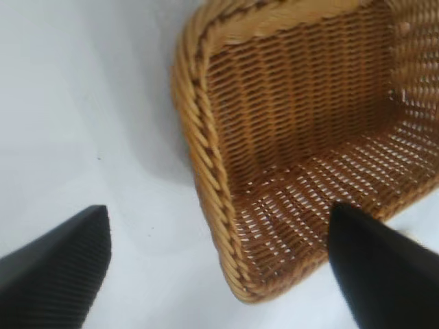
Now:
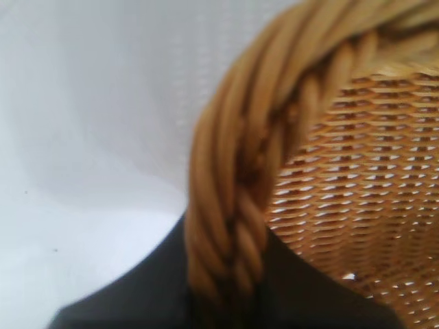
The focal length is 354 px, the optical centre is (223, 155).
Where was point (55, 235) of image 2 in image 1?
[101, 147]
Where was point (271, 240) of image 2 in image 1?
on the gripper
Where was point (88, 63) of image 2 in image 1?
[146, 9]
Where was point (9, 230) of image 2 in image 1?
[68, 136]
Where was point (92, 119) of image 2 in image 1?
[142, 54]
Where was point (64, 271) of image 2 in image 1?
[102, 181]
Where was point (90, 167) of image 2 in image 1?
[135, 93]
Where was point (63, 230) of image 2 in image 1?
[107, 144]
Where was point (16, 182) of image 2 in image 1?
[81, 96]
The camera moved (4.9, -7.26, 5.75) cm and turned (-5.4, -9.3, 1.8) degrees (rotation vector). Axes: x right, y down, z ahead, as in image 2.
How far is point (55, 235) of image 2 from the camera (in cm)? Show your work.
Same point in image 1: (101, 147)
Lens distortion: small
With the camera's turn undone = (101, 147) rotated by (5.4, 9.3, -1.8) degrees = (161, 117)
Disparity in y = 117 - 235 = -118 px
Pixels from centre = 117 - 155 = -38 px
Depth = (focal length × move down - pixels from centre × move ahead) / disparity = (354 × (-7.26) - (-38) × 5.75) / (-118) = (-2570.04 - (-218.5)) / (-118) = -2351.54 / (-118) = 19.9 cm
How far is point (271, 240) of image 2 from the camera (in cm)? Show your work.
Same point in image 1: it moves with the camera, so can't triangulate
Depth ≈ 9.1 cm
